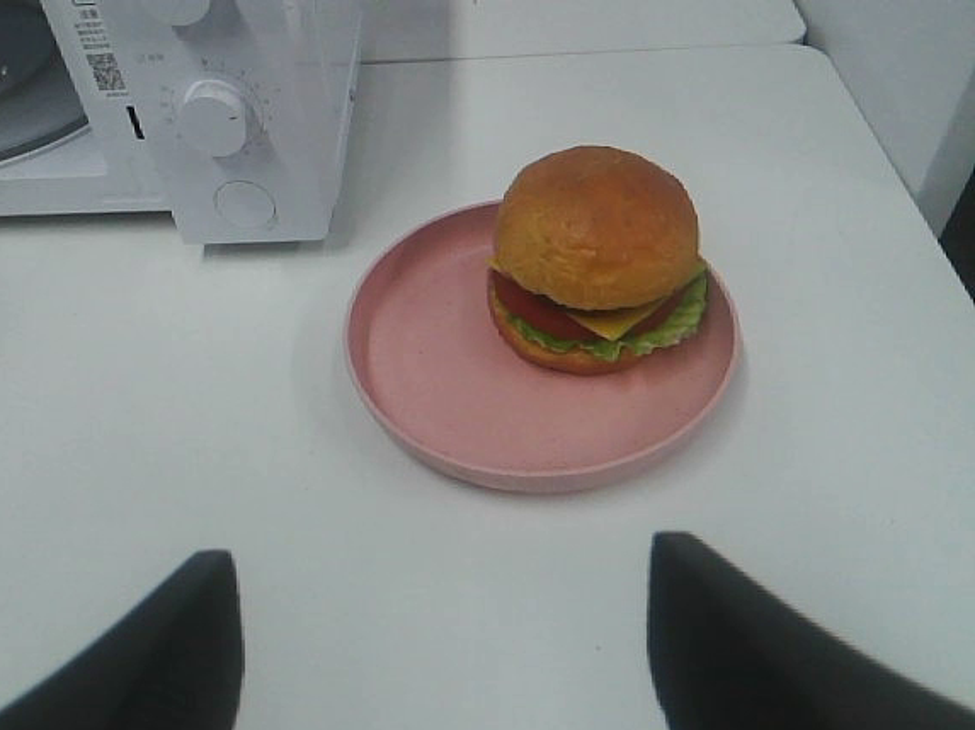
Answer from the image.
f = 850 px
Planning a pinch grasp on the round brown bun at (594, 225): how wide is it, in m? 0.100 m
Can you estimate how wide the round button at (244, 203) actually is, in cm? 3.5 cm
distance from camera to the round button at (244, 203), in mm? 506 mm
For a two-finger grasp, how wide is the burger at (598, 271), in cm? 10.5 cm
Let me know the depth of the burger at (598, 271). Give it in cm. 41.0 cm
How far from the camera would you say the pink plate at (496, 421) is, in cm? 44.7 cm
